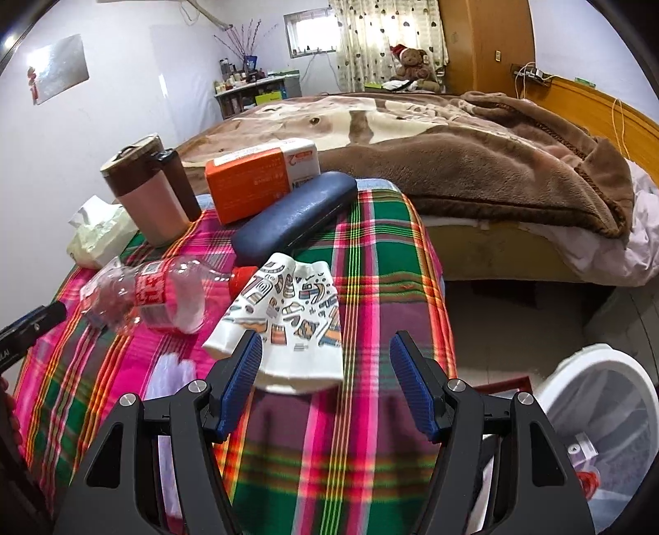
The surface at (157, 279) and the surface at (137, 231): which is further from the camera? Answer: the surface at (137, 231)
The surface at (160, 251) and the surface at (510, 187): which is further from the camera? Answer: the surface at (510, 187)
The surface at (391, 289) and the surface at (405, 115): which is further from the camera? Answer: the surface at (405, 115)
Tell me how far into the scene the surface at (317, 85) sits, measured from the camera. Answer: 2.028 metres
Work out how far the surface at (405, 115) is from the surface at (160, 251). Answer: 1.015 metres
